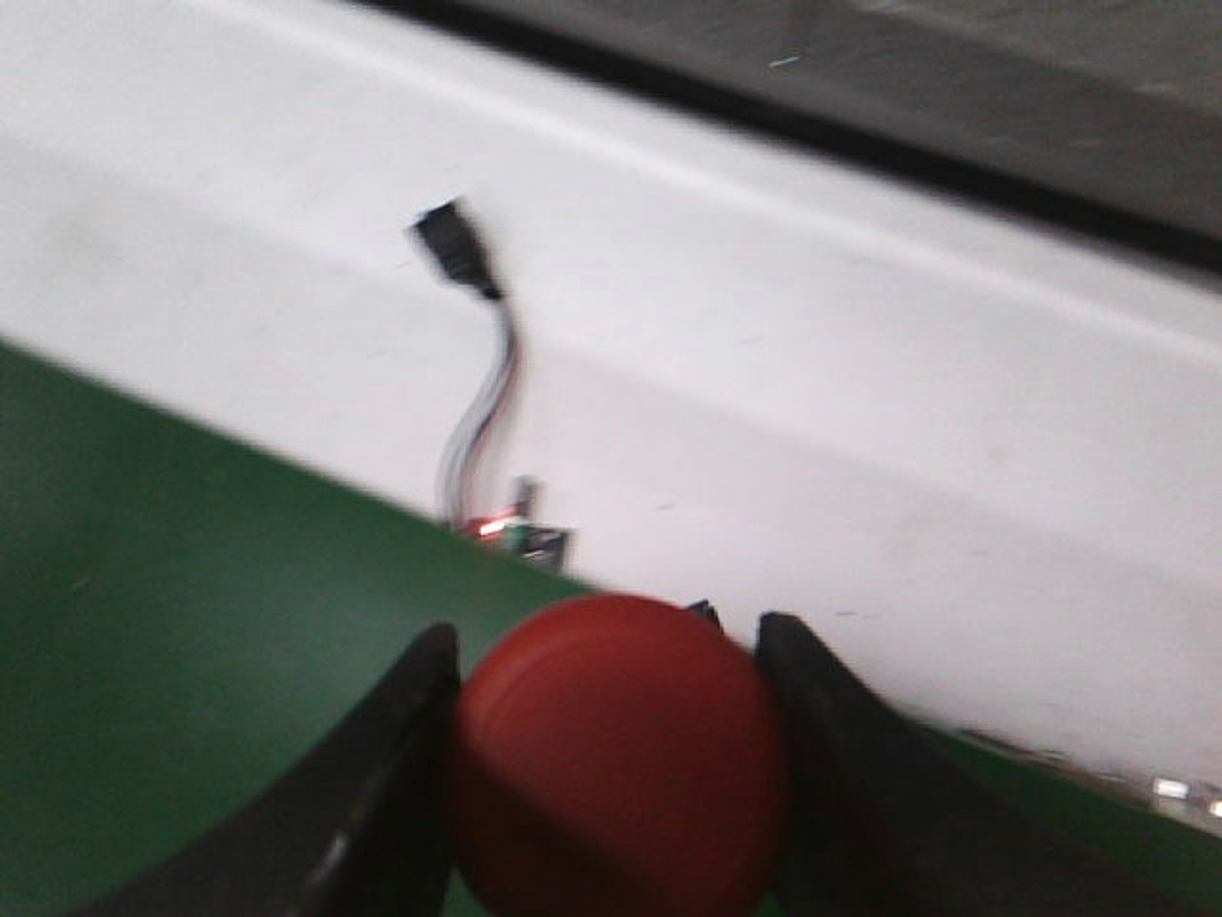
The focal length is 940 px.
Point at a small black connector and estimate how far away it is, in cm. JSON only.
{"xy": [443, 228], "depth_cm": 34.5}
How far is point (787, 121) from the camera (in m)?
0.355
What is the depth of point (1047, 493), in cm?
31.7
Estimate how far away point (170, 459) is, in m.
0.272
